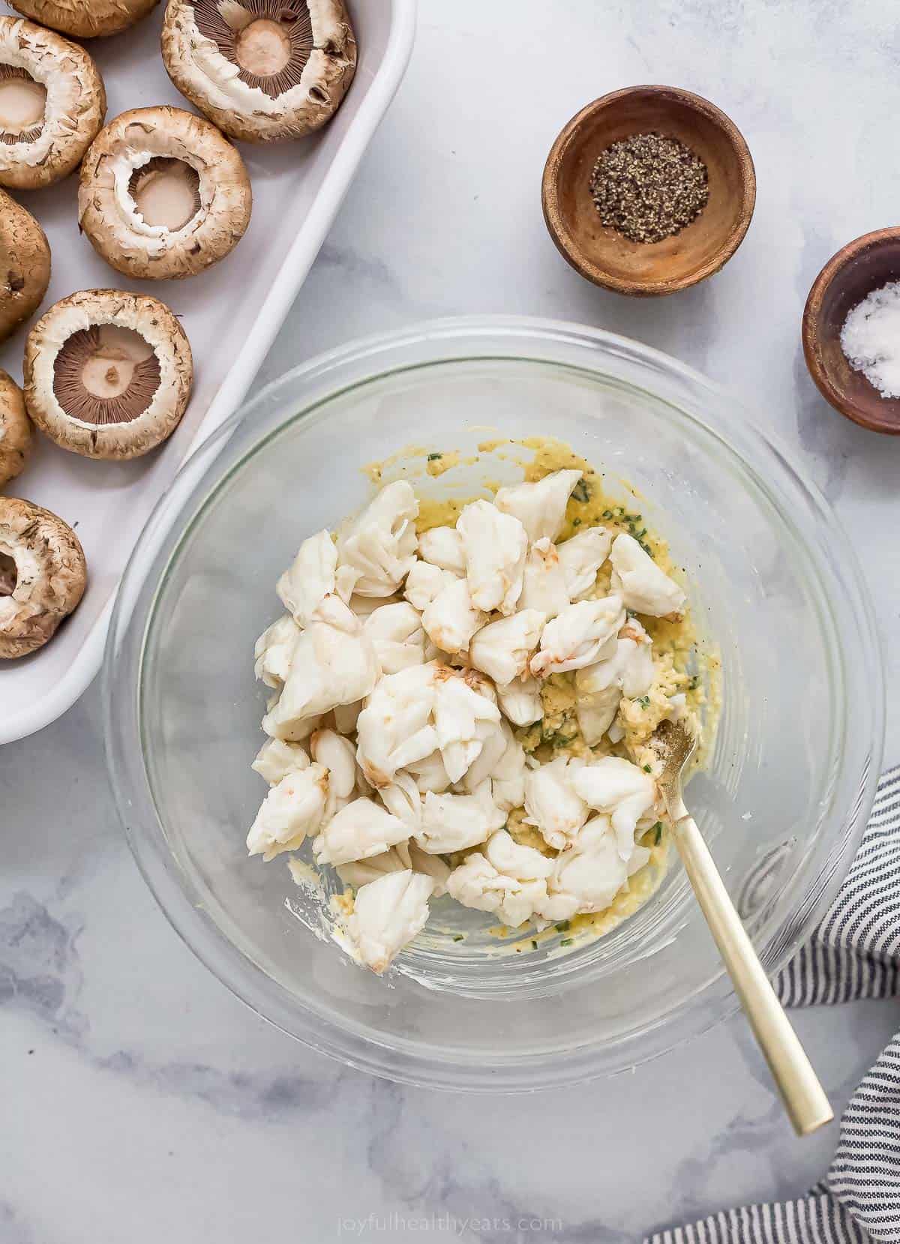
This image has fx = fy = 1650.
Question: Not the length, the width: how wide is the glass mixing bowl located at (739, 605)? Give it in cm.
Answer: In reality, the glass mixing bowl located at (739, 605) is 25.3 cm wide.

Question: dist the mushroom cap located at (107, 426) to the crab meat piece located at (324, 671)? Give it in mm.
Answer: Measured point to point, the mushroom cap located at (107, 426) and the crab meat piece located at (324, 671) are 117 mm apart.

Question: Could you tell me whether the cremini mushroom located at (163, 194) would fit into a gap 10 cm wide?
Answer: Yes

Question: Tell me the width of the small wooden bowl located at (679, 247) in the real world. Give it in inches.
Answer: The true width of the small wooden bowl located at (679, 247) is 2.8 in.

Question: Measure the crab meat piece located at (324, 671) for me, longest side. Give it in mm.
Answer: At its longest, the crab meat piece located at (324, 671) measures roughly 45 mm.

